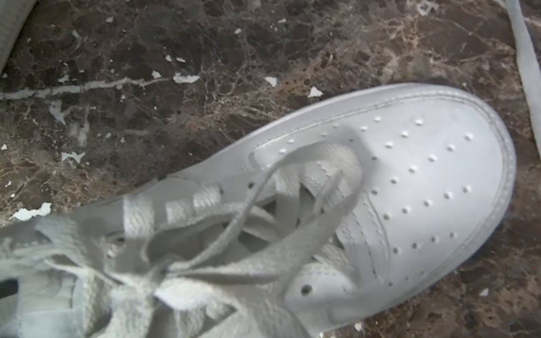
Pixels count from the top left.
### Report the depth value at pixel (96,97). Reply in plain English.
Roughly 24.2 centimetres.

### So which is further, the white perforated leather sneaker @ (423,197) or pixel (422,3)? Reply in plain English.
Pixel (422,3), by depth.

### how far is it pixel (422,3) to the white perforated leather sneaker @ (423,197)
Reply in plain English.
My estimate is 11.2 centimetres.

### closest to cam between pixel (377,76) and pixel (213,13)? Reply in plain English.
I'd say pixel (377,76).

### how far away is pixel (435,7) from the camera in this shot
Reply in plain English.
Its depth is about 18.7 centimetres.

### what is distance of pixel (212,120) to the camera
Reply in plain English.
About 21.4 centimetres.

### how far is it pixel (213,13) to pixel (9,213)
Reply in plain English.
18.9 centimetres

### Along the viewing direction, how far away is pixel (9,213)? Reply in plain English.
Pixel (9,213) sits about 24.4 centimetres away.

